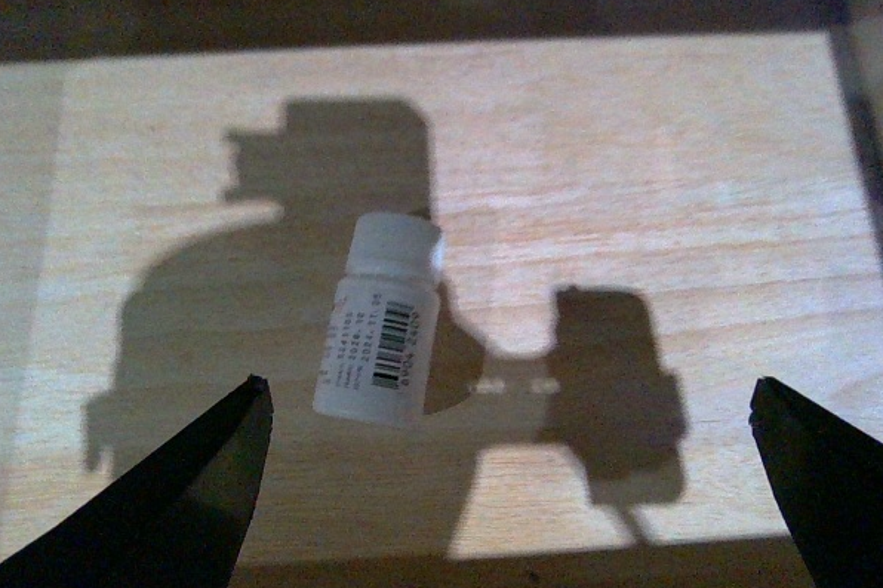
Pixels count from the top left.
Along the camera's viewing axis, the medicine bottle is 6.0 in out.
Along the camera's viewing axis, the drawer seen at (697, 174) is 7.8 in out.
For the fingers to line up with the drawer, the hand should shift 2.8 in to the right.
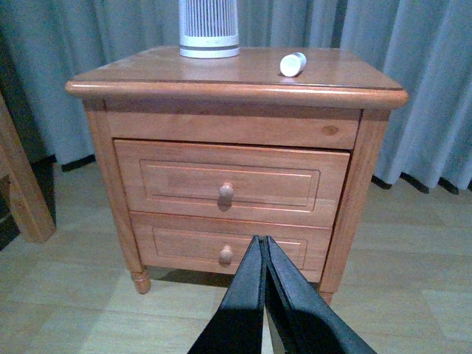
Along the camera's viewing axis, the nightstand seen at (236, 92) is 15.8 in out.
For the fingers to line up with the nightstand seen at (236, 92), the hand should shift 0.4 in to the left.
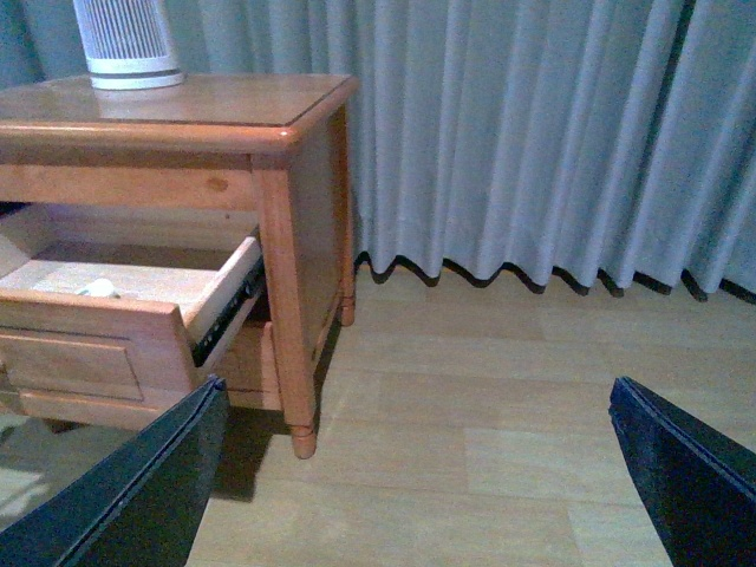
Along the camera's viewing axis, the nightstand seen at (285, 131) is 17.1 in out.
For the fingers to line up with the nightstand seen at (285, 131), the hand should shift 3.7 in to the left.
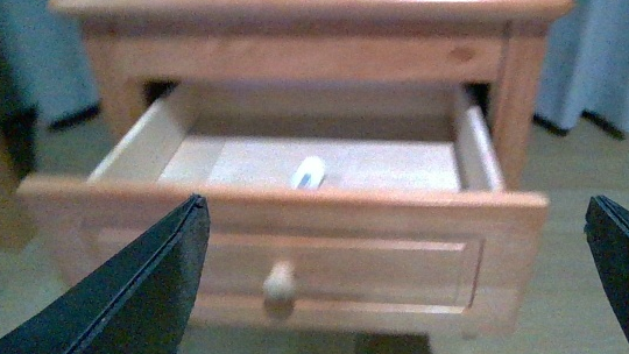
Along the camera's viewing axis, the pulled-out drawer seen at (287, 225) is 12.3 in out.
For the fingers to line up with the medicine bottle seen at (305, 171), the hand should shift 2.4 in to the left.
